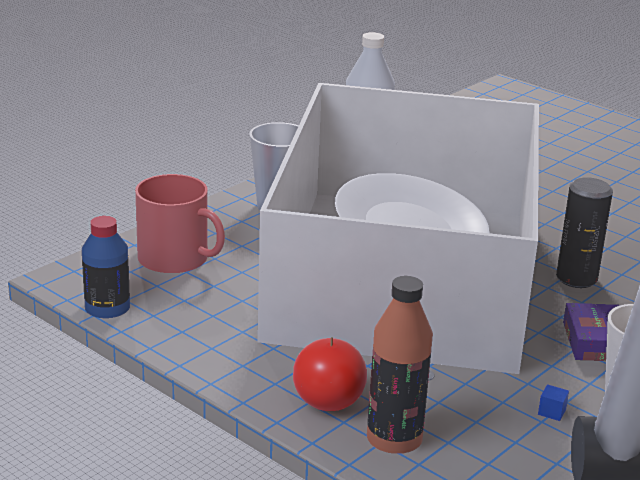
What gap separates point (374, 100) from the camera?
66.28 inches

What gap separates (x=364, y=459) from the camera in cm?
123.9

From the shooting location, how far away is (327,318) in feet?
4.56

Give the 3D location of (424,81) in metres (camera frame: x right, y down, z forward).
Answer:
(0.344, -0.522, 4.055)

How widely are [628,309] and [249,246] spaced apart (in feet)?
1.71

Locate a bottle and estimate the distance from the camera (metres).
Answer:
[400,371], 1.202 metres

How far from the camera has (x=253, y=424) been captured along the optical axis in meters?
1.28

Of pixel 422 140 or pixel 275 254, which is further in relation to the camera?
pixel 422 140

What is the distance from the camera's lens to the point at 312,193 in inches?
67.45

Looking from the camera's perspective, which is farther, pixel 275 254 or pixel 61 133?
pixel 61 133

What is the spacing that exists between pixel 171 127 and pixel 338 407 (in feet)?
8.02

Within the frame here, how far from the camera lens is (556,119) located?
2059 millimetres

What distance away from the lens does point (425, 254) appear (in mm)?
1334

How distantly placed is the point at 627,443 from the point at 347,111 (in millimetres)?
818

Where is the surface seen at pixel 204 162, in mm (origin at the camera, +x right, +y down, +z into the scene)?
(-321, -215, 3425)

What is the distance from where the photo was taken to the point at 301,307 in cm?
139.0

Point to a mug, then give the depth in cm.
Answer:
(174, 225), 152.2 cm

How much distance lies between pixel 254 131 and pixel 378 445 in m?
0.59

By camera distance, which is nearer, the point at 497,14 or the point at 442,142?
the point at 442,142
